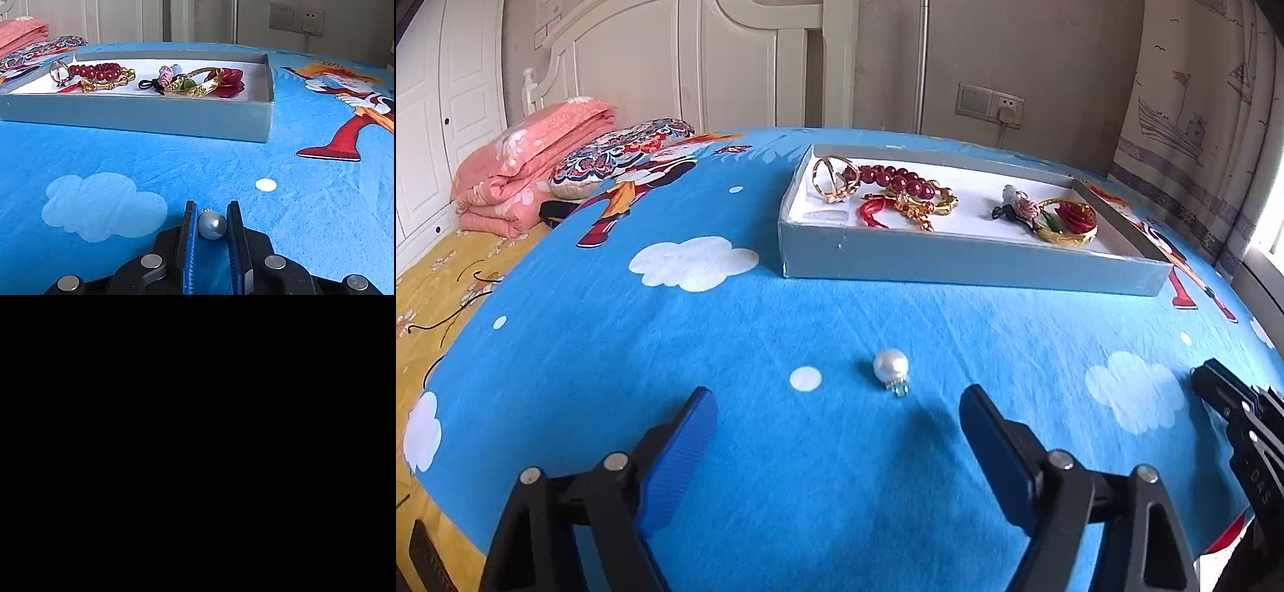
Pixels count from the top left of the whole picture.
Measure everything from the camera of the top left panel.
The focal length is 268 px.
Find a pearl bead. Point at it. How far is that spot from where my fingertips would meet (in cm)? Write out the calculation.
Where the fingertips would meet: at (211, 220), depth ~ 12.9 cm
Pearl bead: at (212, 226), depth ~ 11.8 cm
Forward = object depth - fingertip depth = 11.8 - 12.9 = -1.1 cm
Right of the fingertips ~ 0.0 cm
Down from the fingertips ~ 0.0 cm
Total distance = sqrt(forward**2 + right**2 + down**2) = sqrt((-1.1)**2 + 0.0**2 + 0.0**2) = 1.1 cm
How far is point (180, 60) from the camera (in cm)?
34.7
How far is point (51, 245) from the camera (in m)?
0.113
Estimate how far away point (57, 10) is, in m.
1.046
